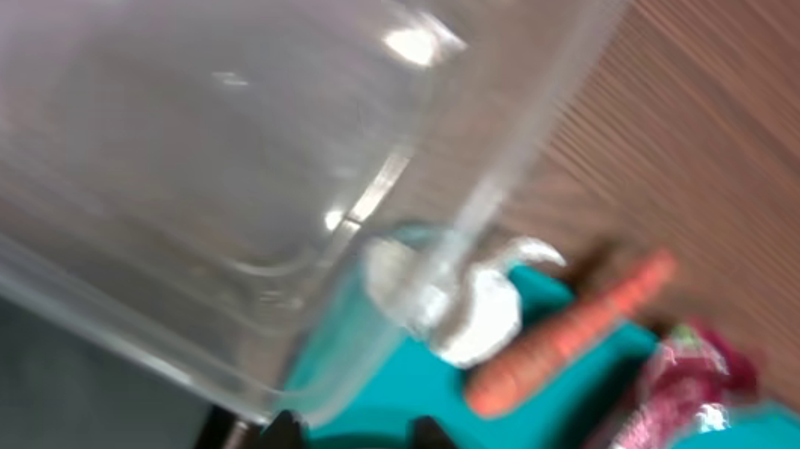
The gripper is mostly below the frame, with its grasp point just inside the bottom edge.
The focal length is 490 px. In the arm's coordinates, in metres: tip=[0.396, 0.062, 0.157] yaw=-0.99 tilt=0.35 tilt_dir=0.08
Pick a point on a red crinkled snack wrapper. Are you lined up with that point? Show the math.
Red crinkled snack wrapper: pixel (697, 375)
Spot straight below the gripper: (303, 280)
Error right in the picture ≈ 0.212 m
Error up in the picture ≈ -0.053 m
Picture right, in the arm's axes = (cos(yaw), sin(yaw)) = (cos(-0.99), sin(-0.99)) = (0.549, -0.836)
Picture up, in the arm's axes = (-sin(yaw), cos(yaw)) = (0.836, 0.549)
Move = error right × picture right + error up × picture up = 0.212 × (0.549, -0.836) + (-0.053) × (0.836, 0.549) = (0.072, -0.206) m
Target = tip + move = (0.396, 0.062) + (0.072, -0.206) = (0.468, -0.144) m
Length of the move = √(0.072² + (-0.206)²) = 0.218 m
Lined up (within 0.02 m)? 0.218 ≥ 0.02, so no
